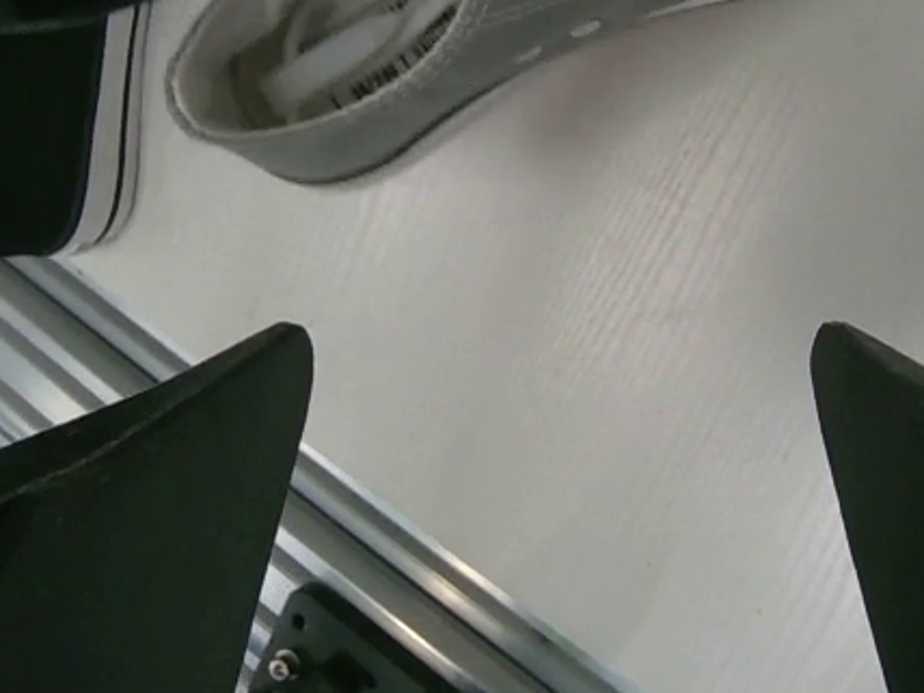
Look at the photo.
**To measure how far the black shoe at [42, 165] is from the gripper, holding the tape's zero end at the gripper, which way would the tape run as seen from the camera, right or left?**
left

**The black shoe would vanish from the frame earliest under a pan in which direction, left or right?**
right

